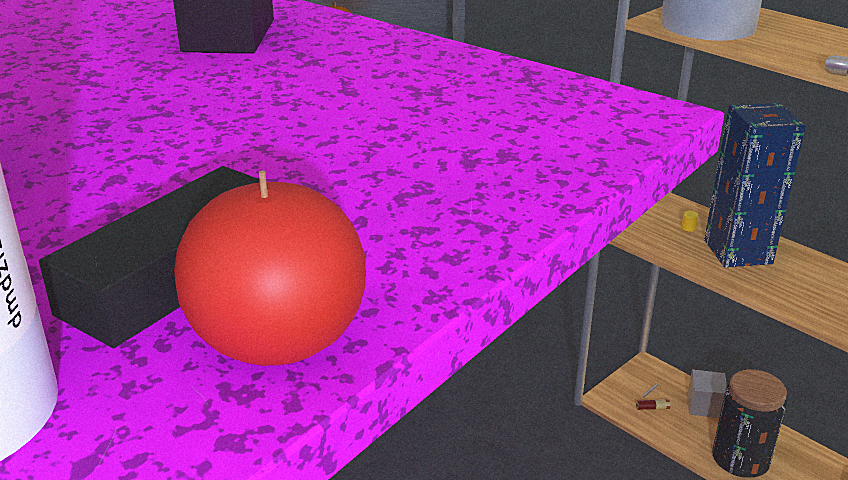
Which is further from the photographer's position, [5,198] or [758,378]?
[758,378]

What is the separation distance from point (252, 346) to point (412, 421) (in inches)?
43.71

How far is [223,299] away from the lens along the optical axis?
33.6cm

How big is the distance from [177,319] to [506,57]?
0.35m

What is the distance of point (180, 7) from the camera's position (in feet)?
2.15

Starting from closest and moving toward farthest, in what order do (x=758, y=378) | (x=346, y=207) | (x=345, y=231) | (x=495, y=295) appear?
1. (x=345, y=231)
2. (x=495, y=295)
3. (x=346, y=207)
4. (x=758, y=378)

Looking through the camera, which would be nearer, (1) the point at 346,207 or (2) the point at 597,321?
(1) the point at 346,207

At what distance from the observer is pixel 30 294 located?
0.33m

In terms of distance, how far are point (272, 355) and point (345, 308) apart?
1.26 inches

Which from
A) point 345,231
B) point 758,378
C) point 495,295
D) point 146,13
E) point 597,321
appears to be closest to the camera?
point 345,231

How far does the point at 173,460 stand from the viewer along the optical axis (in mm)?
330

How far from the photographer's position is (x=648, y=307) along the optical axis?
151.3 cm

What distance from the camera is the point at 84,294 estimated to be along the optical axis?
37.7cm

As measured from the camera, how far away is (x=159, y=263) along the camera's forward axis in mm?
389

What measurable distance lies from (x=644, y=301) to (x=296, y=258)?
1437mm

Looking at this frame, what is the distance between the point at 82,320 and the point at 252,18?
1.087 feet

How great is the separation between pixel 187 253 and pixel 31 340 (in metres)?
0.06

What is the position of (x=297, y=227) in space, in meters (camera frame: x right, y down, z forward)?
(-0.046, -0.005, 0.342)

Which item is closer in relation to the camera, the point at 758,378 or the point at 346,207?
the point at 346,207

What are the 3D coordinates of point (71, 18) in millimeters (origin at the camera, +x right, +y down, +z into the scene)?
(-277, -174, 740)

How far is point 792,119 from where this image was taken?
45.20 inches

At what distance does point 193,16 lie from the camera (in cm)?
66.0

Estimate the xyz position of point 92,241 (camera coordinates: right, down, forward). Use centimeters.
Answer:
(-14.0, 0.1, 39.9)
